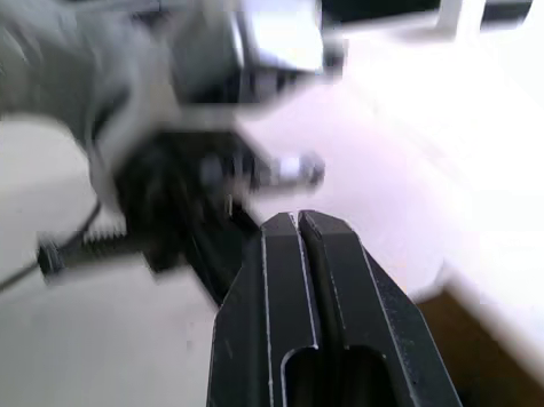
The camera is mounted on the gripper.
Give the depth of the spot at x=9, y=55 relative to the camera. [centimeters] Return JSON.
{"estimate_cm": 18.8}
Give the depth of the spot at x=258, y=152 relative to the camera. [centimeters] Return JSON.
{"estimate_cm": 16.8}
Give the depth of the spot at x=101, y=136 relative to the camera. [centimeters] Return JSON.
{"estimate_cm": 16.9}
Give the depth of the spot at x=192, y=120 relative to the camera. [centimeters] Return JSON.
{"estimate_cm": 15.4}
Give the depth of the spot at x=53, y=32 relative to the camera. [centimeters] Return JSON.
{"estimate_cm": 18.9}
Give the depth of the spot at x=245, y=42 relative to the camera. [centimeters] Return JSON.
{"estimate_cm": 12.0}
